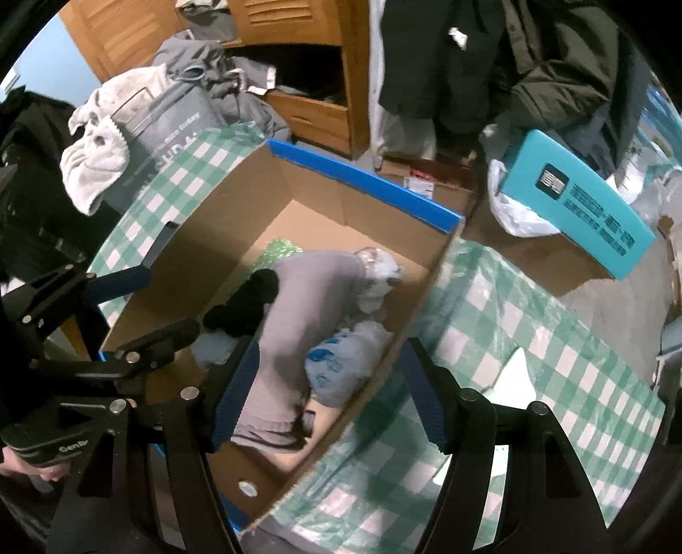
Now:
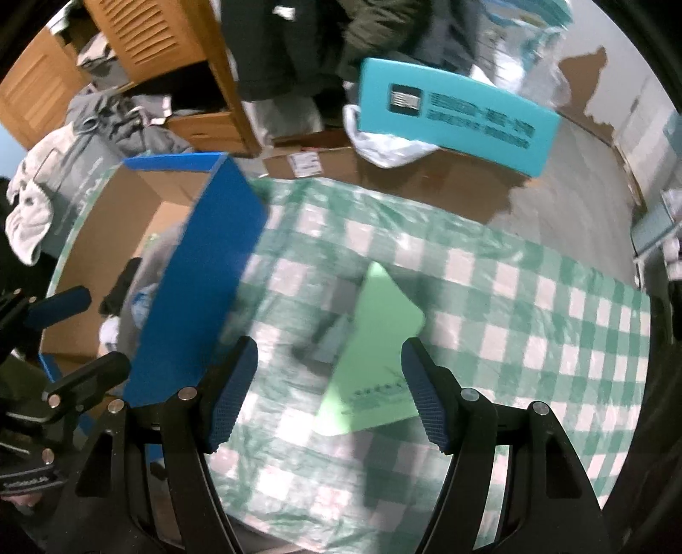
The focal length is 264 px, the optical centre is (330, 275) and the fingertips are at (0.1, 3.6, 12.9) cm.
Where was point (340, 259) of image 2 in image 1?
[495, 338]
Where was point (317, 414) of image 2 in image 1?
[440, 468]
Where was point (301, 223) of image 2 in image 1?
[471, 293]
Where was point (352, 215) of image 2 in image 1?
[510, 297]
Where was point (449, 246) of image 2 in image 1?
[566, 344]
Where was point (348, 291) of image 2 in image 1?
[493, 368]
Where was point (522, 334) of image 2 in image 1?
[584, 421]
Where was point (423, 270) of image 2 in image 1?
[544, 359]
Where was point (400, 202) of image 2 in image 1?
[546, 297]
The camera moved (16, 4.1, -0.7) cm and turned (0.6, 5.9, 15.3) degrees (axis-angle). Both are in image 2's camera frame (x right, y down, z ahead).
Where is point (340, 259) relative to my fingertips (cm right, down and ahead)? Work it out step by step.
Match in image 1: (495, 338)
Lens distortion: too large to triangulate
Depth: about 27.4 cm
Right of the camera = (x - centre x) * depth / focal length = (340 - 330) * 27.4 / 264 = 1.0 cm
Down from the camera = (y - centre y) * depth / focal length = (259 - 275) * 27.4 / 264 = -1.7 cm
From the fingertips = (right, down, depth) - fingertips = (1.0, -1.7, 27.4) - (0.1, 3.6, 12.9) = (0.9, -5.3, 14.5) cm
Between the fingers? no
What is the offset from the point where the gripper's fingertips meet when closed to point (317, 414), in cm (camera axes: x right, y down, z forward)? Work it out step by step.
Match in image 1: (440, 468)
Lens distortion: too large to triangulate
Depth: about 22.8 cm
Right of the camera: about -1.2 cm
Down from the camera: about 13.3 cm
From the fingertips = (right, down, depth) - fingertips = (-1.2, 13.3, 22.8) - (0.1, 3.6, 12.9) = (-1.3, 9.7, 9.9) cm
Between the fingers? no
